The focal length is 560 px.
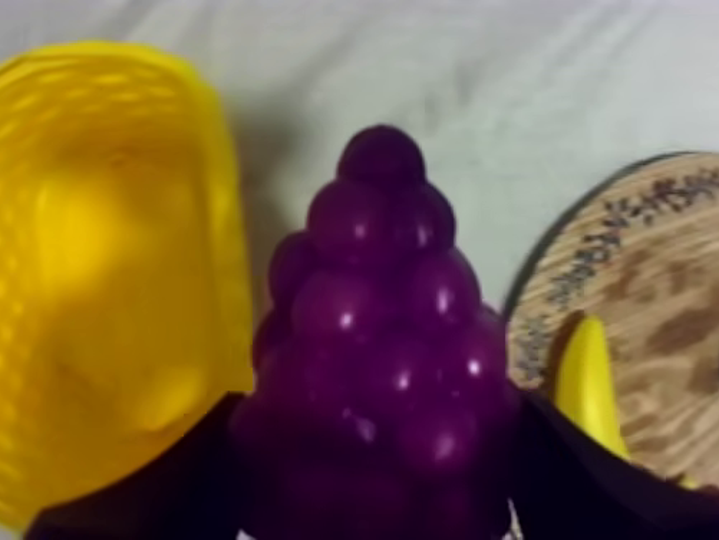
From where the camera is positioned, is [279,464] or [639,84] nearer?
[279,464]

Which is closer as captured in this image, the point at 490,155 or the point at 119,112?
the point at 119,112

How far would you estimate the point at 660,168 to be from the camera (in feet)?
1.012

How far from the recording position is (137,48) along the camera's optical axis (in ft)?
0.690

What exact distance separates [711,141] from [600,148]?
0.088 m

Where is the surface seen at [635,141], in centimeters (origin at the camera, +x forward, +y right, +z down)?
(31.8, 17.6, -8.3)

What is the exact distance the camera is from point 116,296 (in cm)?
31.9

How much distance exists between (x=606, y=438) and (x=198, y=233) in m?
0.264

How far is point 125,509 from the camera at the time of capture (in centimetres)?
7.2

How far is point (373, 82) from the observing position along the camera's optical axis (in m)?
0.325

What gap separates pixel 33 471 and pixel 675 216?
1.348ft

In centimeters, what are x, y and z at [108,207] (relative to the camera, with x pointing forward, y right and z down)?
(31.7, -15.5, -3.9)

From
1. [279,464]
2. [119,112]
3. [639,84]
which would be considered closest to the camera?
[279,464]

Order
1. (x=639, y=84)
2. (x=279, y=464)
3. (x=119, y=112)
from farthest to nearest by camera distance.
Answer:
(x=639, y=84)
(x=119, y=112)
(x=279, y=464)

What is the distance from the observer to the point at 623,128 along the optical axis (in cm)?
31.8

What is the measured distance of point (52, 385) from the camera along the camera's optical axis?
0.997 feet

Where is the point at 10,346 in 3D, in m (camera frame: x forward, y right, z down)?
(0.280, -0.206, 0.045)

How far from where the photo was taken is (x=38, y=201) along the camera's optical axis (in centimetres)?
30.7

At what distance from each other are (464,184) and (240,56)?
16.0 centimetres

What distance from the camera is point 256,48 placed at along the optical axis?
0.326 m

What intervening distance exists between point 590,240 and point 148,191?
26.6 centimetres

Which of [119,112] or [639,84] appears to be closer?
[119,112]
